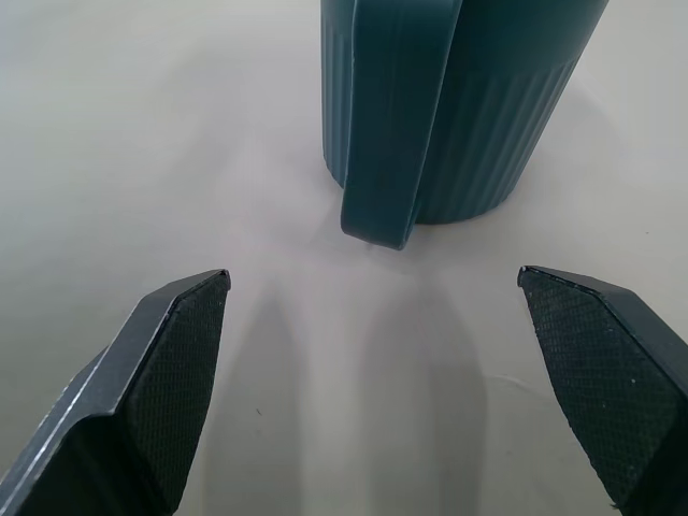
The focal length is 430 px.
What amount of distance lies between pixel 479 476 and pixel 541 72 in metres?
0.097

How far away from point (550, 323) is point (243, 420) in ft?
0.241

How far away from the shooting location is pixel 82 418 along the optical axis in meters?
0.054

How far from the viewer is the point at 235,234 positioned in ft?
0.453

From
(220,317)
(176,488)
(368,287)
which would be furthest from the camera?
(368,287)

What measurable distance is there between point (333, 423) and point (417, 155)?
6.6cm

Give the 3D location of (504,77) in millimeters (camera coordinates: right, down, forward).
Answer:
(39, -42, 99)

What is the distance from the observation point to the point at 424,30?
0.073 m

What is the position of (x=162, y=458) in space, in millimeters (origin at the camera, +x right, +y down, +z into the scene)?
(-26, 30, 63)

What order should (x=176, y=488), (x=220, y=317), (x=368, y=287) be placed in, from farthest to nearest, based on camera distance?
(x=368, y=287) > (x=220, y=317) > (x=176, y=488)

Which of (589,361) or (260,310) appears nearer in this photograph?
(589,361)

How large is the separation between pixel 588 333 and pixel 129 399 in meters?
0.075

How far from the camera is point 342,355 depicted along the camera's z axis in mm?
114

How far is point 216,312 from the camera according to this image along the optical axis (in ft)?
0.297

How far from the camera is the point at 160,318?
68 mm

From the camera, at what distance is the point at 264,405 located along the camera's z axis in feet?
0.344

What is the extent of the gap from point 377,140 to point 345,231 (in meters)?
0.026

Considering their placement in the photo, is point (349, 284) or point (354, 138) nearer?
point (354, 138)

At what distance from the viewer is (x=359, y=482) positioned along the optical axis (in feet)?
0.314

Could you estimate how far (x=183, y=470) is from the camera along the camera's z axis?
0.069 m

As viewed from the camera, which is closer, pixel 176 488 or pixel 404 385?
pixel 176 488

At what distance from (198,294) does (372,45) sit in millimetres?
56

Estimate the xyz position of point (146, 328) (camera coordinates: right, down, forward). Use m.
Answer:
(-0.030, 0.011, 0.066)
